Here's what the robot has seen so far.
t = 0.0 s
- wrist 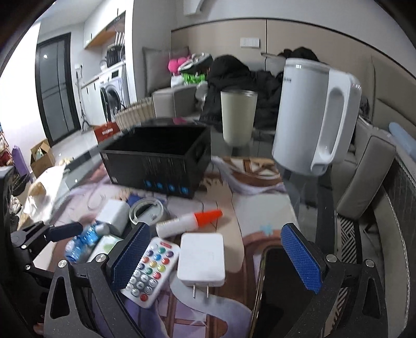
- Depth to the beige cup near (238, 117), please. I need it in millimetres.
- About 327 millimetres
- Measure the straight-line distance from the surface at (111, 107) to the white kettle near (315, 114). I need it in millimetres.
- About 1708 millimetres
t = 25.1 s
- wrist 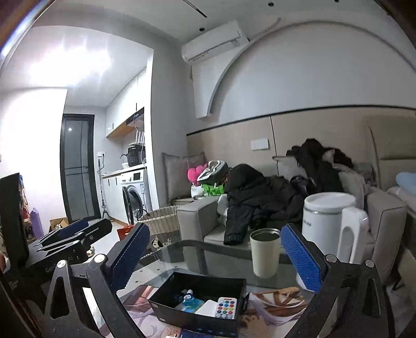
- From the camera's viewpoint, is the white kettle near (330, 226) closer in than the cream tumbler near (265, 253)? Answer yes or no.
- Yes
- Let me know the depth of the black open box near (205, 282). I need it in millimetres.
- About 312 millimetres
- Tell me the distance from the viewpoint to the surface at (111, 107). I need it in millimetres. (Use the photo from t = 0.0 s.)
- About 1235 millimetres
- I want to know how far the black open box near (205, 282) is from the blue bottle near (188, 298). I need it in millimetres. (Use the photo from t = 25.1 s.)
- About 59 millimetres
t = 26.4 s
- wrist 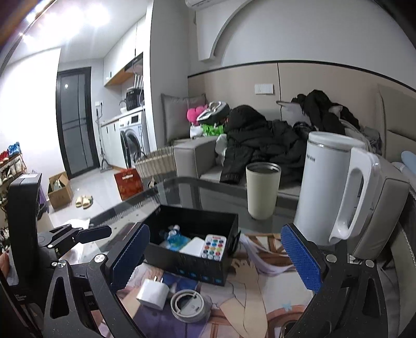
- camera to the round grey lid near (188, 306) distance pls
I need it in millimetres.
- About 175 millimetres
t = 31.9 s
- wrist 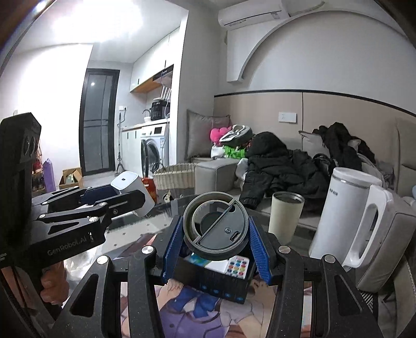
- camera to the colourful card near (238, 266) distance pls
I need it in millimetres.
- About 266 millimetres
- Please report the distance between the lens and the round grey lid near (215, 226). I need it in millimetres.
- About 115 millimetres
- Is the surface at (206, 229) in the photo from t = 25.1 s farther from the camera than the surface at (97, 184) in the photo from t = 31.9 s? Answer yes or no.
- No
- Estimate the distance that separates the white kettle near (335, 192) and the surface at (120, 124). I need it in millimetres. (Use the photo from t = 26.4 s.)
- About 2126 millimetres
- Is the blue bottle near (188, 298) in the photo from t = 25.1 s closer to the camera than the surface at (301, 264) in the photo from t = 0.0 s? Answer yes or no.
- No
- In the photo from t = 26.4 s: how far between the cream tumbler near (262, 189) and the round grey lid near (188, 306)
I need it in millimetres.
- About 274 millimetres
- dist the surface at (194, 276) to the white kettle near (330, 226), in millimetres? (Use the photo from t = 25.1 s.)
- About 312 millimetres
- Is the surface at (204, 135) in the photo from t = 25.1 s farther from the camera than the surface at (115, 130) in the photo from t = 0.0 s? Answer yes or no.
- Yes
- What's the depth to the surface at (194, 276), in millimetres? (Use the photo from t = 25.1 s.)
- About 318 millimetres
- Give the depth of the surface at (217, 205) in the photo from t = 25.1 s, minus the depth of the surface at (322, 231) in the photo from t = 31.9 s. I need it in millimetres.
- 814 millimetres
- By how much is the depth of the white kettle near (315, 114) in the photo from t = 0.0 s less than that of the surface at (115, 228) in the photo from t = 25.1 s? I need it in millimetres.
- 1907 millimetres
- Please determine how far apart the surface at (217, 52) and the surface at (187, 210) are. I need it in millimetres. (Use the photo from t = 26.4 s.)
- About 1714 millimetres
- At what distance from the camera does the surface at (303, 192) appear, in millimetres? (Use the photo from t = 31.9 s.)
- About 732 millimetres
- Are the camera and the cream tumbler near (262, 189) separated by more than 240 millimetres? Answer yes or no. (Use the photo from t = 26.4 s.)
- Yes
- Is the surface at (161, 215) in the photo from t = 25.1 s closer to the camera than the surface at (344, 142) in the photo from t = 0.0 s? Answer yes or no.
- No
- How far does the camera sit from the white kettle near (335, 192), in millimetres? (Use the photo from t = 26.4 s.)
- About 230 millimetres
